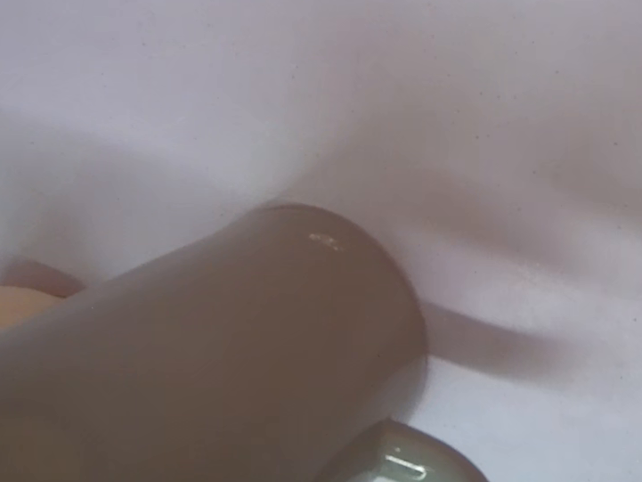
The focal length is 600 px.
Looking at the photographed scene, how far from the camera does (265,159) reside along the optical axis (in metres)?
0.182

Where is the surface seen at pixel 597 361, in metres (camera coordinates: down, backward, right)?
(0.030, -0.149, 0.073)

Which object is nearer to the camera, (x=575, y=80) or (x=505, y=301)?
(x=575, y=80)

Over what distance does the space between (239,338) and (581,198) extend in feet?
0.274

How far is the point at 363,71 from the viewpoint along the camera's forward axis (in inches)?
6.21

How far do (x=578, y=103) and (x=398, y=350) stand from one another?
7.6 cm

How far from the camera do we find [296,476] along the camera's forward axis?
12.0cm

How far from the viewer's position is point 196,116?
19.0 centimetres

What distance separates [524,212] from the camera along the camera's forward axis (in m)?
0.147

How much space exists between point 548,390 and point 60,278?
0.171m

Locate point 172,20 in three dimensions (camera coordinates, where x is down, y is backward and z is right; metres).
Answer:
(-0.059, -0.183, -0.039)

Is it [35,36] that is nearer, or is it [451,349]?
[451,349]

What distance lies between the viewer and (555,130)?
0.446ft

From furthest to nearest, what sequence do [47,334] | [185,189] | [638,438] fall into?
[185,189] → [638,438] → [47,334]

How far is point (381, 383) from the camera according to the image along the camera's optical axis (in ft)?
0.493

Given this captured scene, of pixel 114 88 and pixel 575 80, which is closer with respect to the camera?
pixel 575 80

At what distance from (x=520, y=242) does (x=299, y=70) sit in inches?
2.91

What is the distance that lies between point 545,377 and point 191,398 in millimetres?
94

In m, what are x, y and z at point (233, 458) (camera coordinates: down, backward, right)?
(0.033, -0.111, -0.012)

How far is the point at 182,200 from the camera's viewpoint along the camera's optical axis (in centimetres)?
20.3

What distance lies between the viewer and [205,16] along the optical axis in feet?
0.581

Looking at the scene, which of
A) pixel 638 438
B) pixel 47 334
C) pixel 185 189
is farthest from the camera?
pixel 185 189

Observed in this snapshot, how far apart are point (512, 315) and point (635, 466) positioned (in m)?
0.052
